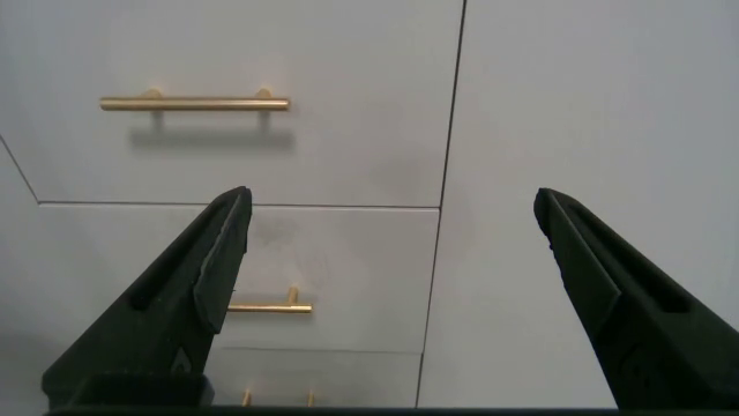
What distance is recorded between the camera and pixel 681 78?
1.020 feet

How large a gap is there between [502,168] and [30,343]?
65.7cm

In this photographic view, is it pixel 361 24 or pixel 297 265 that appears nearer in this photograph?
pixel 361 24

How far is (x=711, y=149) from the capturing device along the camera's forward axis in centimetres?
35.0

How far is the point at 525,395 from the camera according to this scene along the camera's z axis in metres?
0.60

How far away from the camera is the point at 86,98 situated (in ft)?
1.01

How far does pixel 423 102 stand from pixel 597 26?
14.3cm

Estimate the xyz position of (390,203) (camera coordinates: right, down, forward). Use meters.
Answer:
(0.023, -0.004, 0.380)

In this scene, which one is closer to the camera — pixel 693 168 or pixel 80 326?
pixel 693 168

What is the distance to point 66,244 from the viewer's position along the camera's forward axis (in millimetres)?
401

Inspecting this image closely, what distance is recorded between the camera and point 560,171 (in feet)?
1.19

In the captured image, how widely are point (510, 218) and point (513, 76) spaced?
5.89 inches

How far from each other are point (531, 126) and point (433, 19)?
0.13 metres

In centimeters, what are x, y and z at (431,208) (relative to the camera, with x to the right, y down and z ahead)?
(6.5, 0.1, 38.6)

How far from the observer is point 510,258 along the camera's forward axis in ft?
1.39

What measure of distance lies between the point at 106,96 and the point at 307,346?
37.1 centimetres

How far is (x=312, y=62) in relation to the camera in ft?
0.98

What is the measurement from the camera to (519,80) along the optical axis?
31.1 cm

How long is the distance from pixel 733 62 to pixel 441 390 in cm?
52.1

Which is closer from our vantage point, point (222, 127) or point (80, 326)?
point (222, 127)

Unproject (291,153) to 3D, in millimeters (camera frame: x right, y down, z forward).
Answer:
(-70, -50, 345)
